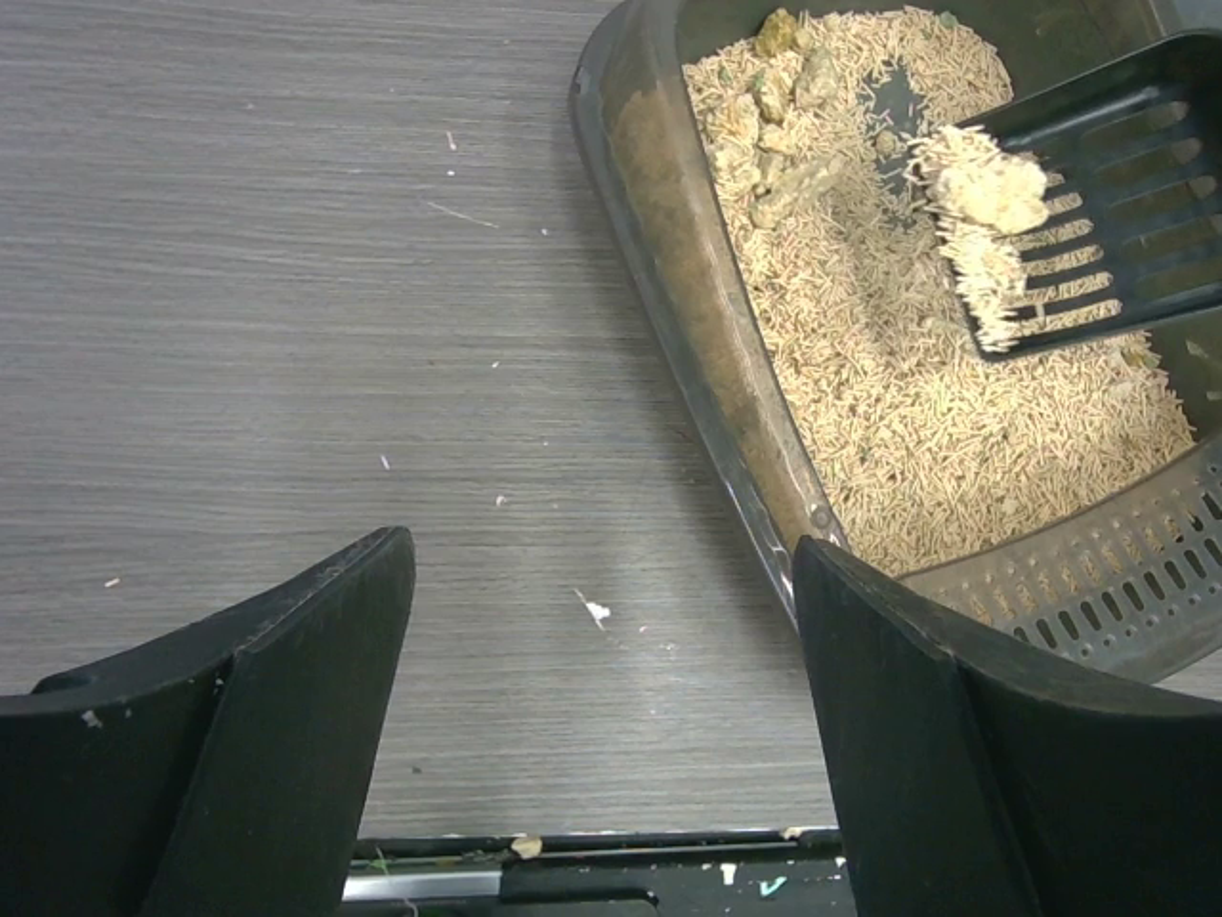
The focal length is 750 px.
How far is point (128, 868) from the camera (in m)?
0.066
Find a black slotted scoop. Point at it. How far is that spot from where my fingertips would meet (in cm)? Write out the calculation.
Where the fingertips would meet: at (600, 547), depth ≈ 14.9 cm
Black slotted scoop: at (1127, 134), depth ≈ 27.5 cm
Forward = object depth - fingertip depth = 27.5 - 14.9 = 12.6 cm
Right of the fingertips ≈ 19.5 cm
Down from the fingertips ≈ -13.9 cm
Total distance = sqrt(forward^2 + right^2 + down^2) = sqrt(12.6^2 + 19.5^2 + (-13.9)^2) = 27.1 cm
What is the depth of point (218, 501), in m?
0.339
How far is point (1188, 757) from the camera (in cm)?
4.8
